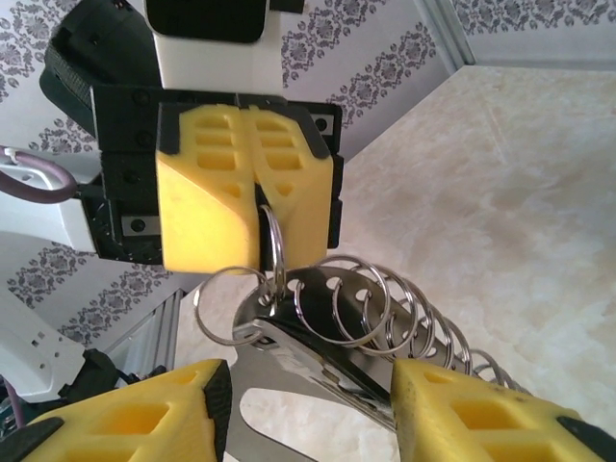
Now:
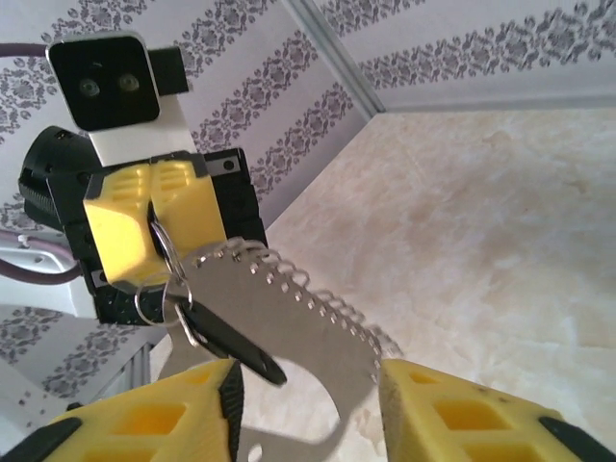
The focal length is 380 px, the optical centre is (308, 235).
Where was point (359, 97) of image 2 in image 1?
[445, 43]
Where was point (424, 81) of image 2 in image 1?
[538, 26]
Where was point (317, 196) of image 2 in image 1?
[378, 158]
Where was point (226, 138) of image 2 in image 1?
[284, 78]
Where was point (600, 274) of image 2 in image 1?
out of view
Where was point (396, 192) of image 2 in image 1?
[478, 165]
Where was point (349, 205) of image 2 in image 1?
[417, 174]
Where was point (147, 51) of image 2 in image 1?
moved
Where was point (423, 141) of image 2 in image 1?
[524, 105]
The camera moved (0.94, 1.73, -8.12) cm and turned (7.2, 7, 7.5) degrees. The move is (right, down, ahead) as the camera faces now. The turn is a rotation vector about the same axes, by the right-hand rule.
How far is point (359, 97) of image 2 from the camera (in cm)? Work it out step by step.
Match in image 1: (445, 43)
Lens distortion: small
Corrected for the turn = (445, 43) rotated by (-7.2, -7, -7.5) degrees = (368, 93)
Parallax in x = 368 − 359 = 9 px, too small to triangulate
Estimated depth ≈ 85.6 cm
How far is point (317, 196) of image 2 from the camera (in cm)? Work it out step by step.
Match in image 1: (378, 158)
Lens distortion: small
Corrected for the turn = (378, 158) rotated by (-7.2, -7, -7.5) degrees = (323, 202)
Parallax in x = 323 − 317 = 6 px, too small to triangulate
Estimated depth ≈ 75.6 cm
